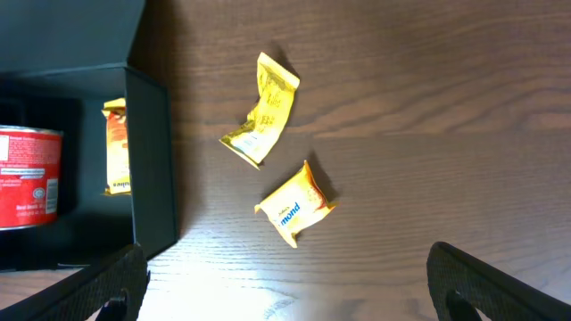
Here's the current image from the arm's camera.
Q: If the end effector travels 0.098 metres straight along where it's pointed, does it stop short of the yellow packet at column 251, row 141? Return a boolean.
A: true
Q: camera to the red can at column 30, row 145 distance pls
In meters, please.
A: 0.284 metres
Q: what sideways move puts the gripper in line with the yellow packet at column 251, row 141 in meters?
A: 0.033 metres to the left
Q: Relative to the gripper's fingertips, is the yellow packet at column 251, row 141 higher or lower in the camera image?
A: higher
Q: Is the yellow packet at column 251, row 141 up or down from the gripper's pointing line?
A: down
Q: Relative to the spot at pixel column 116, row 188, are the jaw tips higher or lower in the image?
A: lower
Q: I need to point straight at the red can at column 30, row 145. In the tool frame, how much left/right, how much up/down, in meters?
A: 0.251 metres to the left and 0.035 metres down
